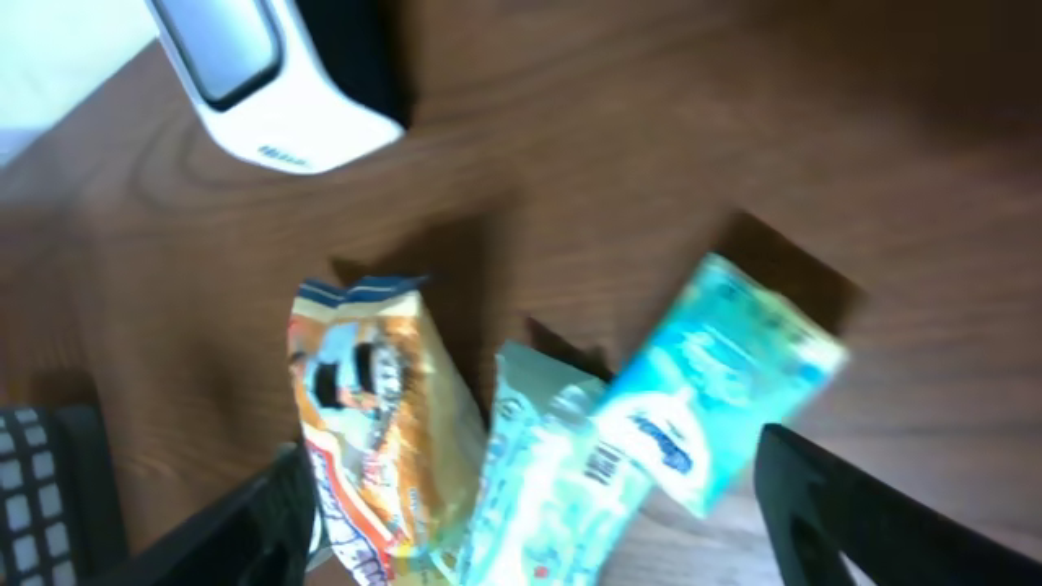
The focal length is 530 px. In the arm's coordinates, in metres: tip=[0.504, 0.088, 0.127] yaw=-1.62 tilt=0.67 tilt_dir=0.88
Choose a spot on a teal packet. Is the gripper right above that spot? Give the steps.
Teal packet: pixel (736, 360)
Spot straight below the gripper: (672, 383)
Error right in the picture ≈ 0.019 m
Error up in the picture ≈ 0.010 m
Picture right, in the arm's axes = (cos(yaw), sin(yaw)) = (cos(-1.62), sin(-1.62)) = (-0.049, -0.999)
Picture up, in the arm's axes = (-sin(yaw), cos(yaw)) = (0.999, -0.049)
Move = error right · picture right + error up · picture up = 0.019 · (-0.049, -0.999) + 0.010 · (0.999, -0.049) = (0.009, -0.019) m
Target = tip + move = (0.504, 0.088) + (0.009, -0.019) = (0.513, 0.069) m
Length of the move = √(0.009² + (-0.019)²) = 0.021 m
Lined up (within 0.02 m)? 0.021 ≥ 0.02, so no
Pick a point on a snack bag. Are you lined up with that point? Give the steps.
Snack bag: pixel (385, 404)
Spot straight below the gripper: (672, 383)
Error right in the picture ≈ -0.104 m
Error up in the picture ≈ -0.015 m
Picture right, in the arm's axes = (cos(yaw), sin(yaw)) = (cos(-1.62), sin(-1.62)) = (-0.049, -0.999)
Picture up, in the arm's axes = (-sin(yaw), cos(yaw)) = (0.999, -0.049)
Move = error right · picture right + error up · picture up = -0.104 · (-0.049, -0.999) + (-0.015) · (0.999, -0.049) = (-0.010, 0.105) m
Target = tip + move = (0.504, 0.088) + (-0.010, 0.105) = (0.494, 0.193) m
Length of the move = √((-0.010)² + 0.105²) = 0.105 m
Lined up (within 0.02 m)? 0.105 ≥ 0.02, so no
